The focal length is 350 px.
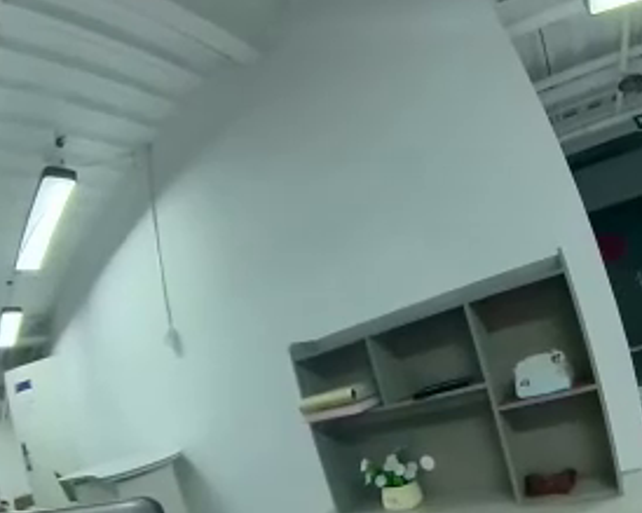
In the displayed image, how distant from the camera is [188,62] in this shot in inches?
70.36

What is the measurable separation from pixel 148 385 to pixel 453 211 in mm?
1945

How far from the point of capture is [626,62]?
1.687 metres

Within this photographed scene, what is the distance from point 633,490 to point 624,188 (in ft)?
12.715

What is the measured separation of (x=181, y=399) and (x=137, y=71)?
163.0cm

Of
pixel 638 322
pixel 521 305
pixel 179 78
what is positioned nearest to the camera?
pixel 521 305

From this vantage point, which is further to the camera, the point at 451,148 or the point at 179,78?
the point at 179,78

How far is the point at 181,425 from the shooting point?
1.764m

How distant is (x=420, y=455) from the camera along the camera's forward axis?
0.913 metres

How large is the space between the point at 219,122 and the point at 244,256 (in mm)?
701

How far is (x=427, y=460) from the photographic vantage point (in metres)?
0.896

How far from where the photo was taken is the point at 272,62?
155.7cm

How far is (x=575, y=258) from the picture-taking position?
2.374ft

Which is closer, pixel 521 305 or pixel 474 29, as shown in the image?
pixel 521 305

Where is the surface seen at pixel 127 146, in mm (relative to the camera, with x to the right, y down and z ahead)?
(-1183, -690, 2199)

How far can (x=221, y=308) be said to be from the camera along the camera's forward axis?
157.3 cm

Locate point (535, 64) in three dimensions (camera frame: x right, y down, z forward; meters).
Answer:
(1.292, -1.344, 2.004)

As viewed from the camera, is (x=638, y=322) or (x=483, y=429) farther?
(x=638, y=322)

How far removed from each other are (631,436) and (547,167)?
0.729 metres

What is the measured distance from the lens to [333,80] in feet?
4.289

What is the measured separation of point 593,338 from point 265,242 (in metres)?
1.160

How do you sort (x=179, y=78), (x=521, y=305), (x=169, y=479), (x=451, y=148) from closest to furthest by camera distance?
(x=521, y=305) < (x=451, y=148) < (x=169, y=479) < (x=179, y=78)

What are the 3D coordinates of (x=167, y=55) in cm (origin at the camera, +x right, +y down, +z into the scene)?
(-76.5, -97.7, 171.0)
